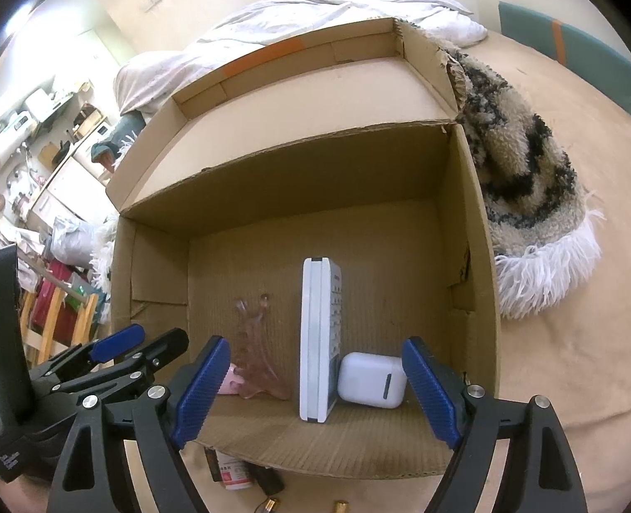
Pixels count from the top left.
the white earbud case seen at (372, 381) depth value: 6.7 in
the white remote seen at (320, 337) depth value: 6.6 in
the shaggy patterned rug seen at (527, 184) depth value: 6.4 in
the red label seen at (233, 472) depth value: 6.1 in
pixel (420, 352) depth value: 3.7 in
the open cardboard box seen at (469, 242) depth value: 4.6 in
